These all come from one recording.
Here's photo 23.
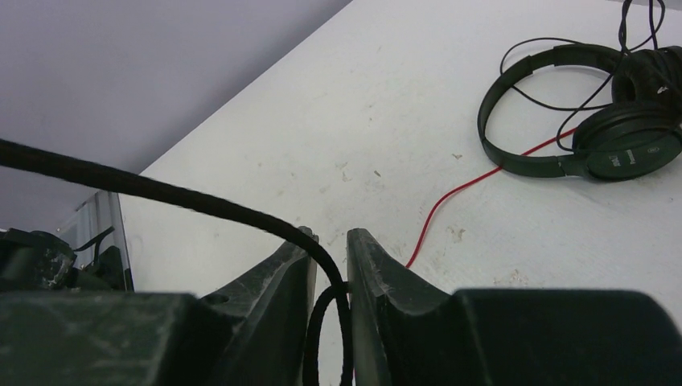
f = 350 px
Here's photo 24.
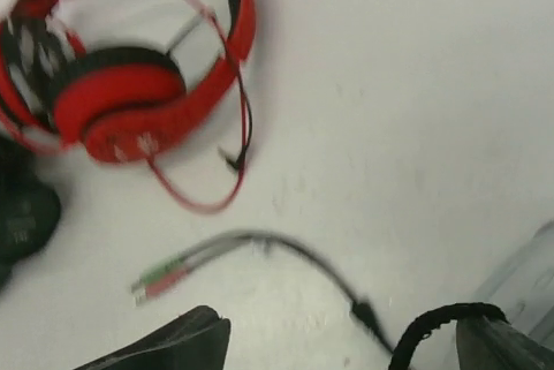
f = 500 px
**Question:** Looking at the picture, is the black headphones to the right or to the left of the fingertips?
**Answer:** left

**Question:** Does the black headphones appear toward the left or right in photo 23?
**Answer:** right

